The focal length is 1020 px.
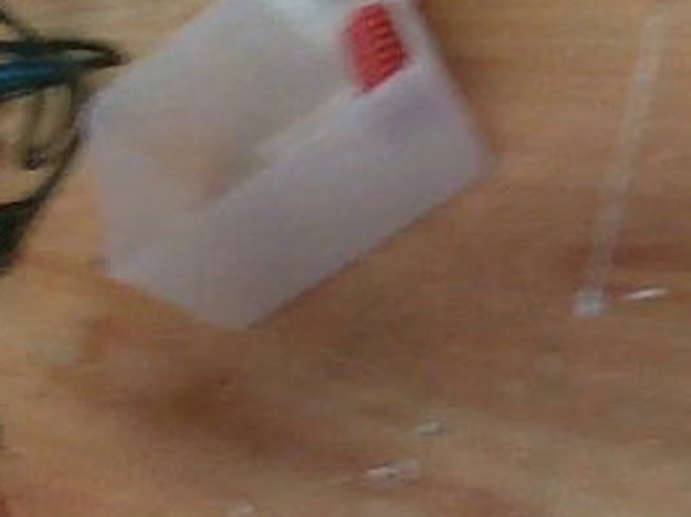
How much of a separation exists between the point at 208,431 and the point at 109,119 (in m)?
0.145

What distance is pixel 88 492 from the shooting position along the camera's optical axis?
44.1cm

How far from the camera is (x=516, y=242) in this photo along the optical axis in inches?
14.92

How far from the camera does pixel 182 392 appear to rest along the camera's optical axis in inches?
17.24

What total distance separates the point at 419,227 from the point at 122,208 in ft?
0.397

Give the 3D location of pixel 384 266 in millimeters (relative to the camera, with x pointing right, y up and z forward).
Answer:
(15, -3, 409)

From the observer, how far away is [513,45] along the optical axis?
429 millimetres

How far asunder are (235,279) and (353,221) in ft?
0.170

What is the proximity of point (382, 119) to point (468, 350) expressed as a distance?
88 mm

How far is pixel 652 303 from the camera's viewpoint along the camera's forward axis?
13.23 inches

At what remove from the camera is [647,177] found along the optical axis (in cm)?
36.1

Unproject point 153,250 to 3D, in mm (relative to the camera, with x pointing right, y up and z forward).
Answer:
(-71, 3, 375)

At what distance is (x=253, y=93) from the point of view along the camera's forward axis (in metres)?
0.463

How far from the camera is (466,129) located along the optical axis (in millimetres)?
382

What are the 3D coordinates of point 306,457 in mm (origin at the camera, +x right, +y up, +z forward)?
(-15, -76, 383)

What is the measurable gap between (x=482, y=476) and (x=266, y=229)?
122mm

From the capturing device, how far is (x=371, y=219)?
0.401 metres

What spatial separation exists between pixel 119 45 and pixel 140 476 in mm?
286
